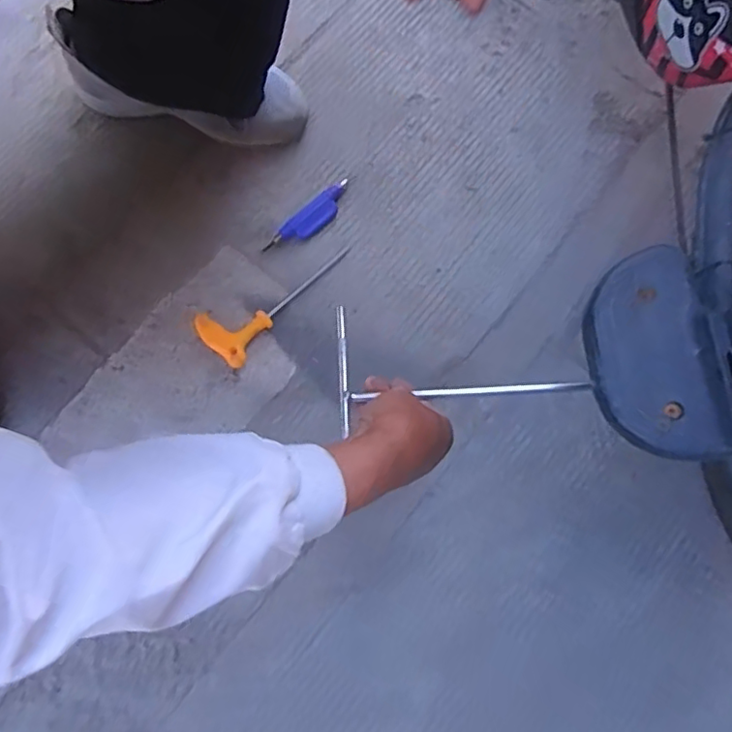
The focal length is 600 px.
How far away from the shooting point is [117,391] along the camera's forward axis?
23.05 inches

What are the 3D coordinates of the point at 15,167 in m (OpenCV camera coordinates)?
(-0.377, -0.214, 0.644)

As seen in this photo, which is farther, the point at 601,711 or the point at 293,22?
the point at 293,22

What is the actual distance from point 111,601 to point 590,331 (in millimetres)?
341

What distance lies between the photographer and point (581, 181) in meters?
0.64

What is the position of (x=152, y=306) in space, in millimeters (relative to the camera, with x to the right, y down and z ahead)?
(-217, -61, 608)

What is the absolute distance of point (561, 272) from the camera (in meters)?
0.62

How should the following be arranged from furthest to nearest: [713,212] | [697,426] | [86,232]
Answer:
1. [86,232]
2. [713,212]
3. [697,426]

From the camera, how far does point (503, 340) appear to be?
60.2 centimetres

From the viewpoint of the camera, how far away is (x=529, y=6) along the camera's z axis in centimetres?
68.8

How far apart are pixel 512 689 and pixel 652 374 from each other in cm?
32.0

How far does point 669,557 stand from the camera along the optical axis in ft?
1.83

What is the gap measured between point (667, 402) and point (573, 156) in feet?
1.16

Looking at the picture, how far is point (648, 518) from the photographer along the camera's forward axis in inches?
22.21

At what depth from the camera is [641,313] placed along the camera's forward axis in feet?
1.37

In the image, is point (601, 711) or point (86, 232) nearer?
point (601, 711)

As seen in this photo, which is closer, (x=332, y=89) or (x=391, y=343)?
(x=391, y=343)

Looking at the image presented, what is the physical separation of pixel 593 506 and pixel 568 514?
0.083 ft

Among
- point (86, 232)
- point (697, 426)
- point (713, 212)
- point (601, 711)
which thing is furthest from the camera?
point (86, 232)

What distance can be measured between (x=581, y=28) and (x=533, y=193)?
218 mm

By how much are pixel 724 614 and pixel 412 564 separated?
0.29m

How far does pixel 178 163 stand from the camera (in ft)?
2.11

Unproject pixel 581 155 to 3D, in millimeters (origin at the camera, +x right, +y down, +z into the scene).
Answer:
(233, -228, 646)
